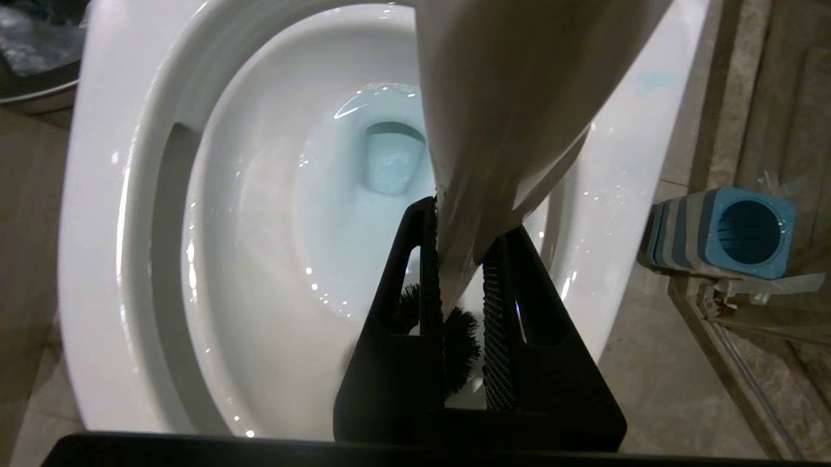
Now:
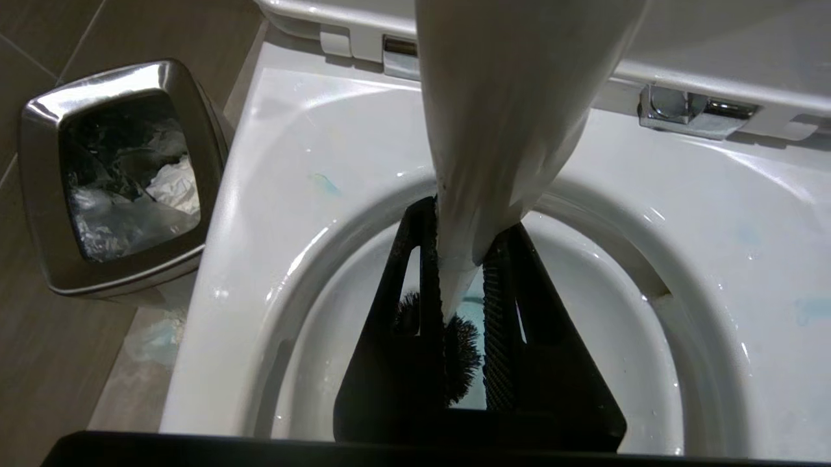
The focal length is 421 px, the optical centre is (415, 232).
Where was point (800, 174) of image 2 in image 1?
out of view
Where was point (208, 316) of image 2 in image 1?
[99, 84]
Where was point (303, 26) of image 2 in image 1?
out of view
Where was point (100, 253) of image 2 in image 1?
[25, 69]
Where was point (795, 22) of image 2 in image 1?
out of view
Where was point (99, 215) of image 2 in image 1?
[20, 33]
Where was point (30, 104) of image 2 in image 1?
out of view
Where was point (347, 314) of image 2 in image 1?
[258, 118]
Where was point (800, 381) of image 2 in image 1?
[630, 144]
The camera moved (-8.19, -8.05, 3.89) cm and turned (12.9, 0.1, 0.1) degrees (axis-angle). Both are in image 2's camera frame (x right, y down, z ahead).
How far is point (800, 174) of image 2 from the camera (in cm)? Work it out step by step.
Same point in image 1: out of view, so can't triangulate
Estimated depth: about 26.6 cm
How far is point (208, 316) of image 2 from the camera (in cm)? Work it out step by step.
Same point in image 1: (99, 84)
Lens distortion: small
With the camera's turn undone = (99, 84) rotated by (-12.9, -0.1, -0.1) degrees = (114, 185)
Shift in y = 185 - 316 = -131 px
Pixels from centre = 185 - 232 = -47 px
Depth = (focal length * move down - pixels from centre * move ahead) / shift = (421 * (-8.05) - (-47) * 3.89) / (-131) = (-3389.05 - (-182.83)) / (-131) = -3206.22 / (-131) = 24.5 cm
